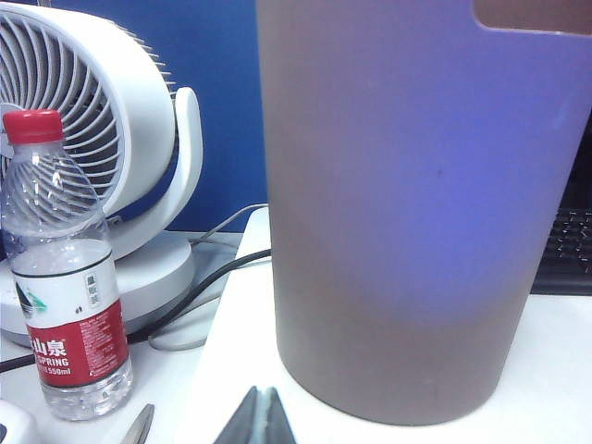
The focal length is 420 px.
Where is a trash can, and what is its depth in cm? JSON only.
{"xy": [416, 213], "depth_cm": 19.4}
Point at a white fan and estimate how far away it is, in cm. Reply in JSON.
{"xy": [83, 147], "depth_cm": 36.0}
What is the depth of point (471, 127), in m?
0.176
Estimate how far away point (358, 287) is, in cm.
22.2
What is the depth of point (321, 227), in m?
0.220
